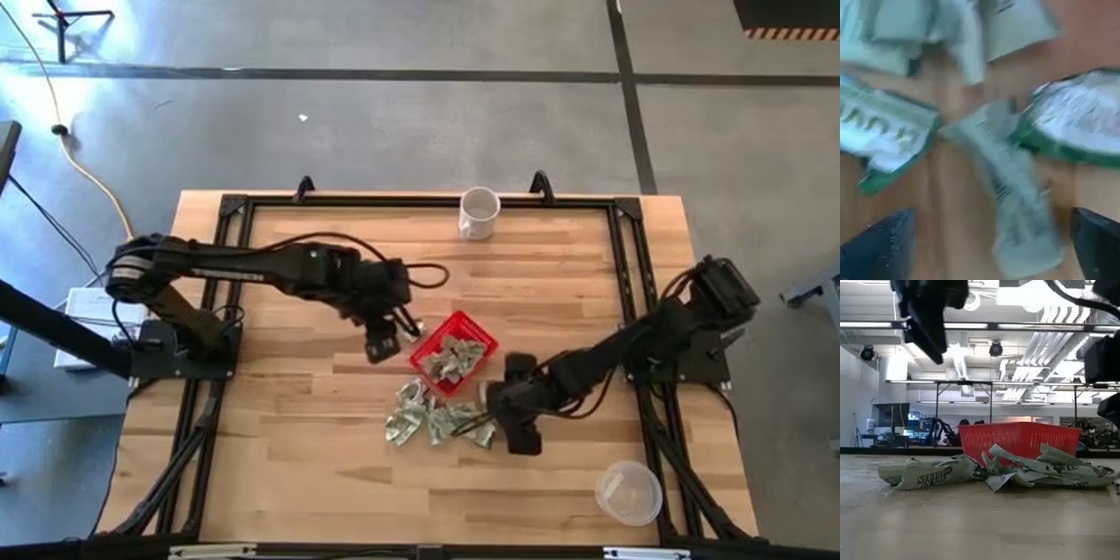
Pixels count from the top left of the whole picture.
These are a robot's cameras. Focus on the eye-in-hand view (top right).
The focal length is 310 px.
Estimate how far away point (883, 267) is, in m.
0.08
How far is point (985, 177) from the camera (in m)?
0.11
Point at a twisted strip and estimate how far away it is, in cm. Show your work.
Position in the image: (1013, 197)
Opposite edges: (975, 111), (1042, 272)
Apparent span = sqrt((1042 - 975)**2 + (272 - 111)**2) = 174 px
Real span ~ 6.1 cm
Depth = focal length * real span / apparent span = 310 * 6.1 / 174 = 10.9 cm
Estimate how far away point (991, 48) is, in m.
0.11
